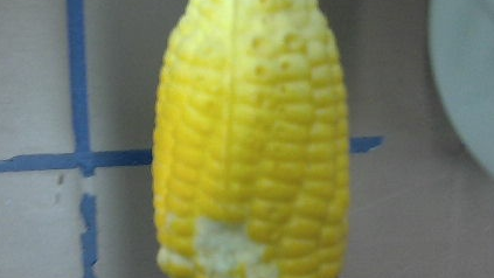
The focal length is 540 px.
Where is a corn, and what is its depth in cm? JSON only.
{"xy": [250, 139], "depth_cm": 10.9}
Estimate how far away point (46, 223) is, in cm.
34.0
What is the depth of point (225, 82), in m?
0.11
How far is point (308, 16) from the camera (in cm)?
11.2
